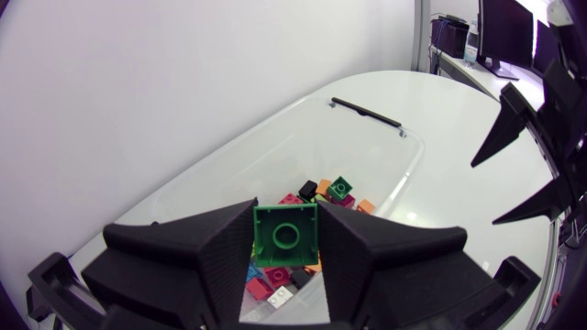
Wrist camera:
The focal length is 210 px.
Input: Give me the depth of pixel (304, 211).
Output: 3.9 inches
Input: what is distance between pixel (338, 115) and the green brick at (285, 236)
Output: 8.7 inches
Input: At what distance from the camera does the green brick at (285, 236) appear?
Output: 3.9 inches
